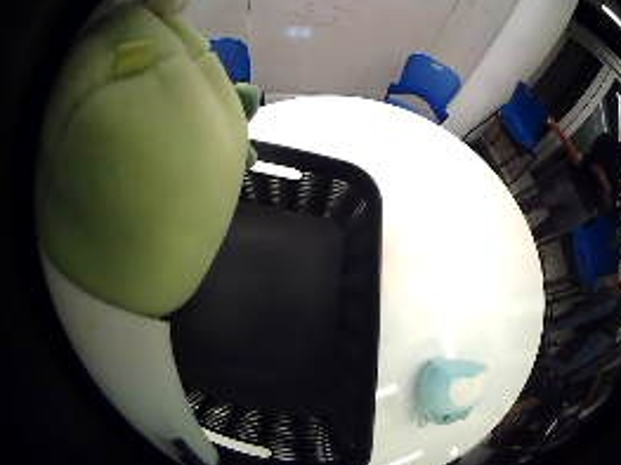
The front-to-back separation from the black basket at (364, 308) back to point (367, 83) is 40.8 inches.
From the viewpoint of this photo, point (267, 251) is 11.0 inches away.
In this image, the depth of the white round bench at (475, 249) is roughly 11.3 inches.
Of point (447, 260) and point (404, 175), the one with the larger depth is point (404, 175).
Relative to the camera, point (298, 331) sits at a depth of 9.7 inches.
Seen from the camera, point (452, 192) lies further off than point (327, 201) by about 2.9 inches.
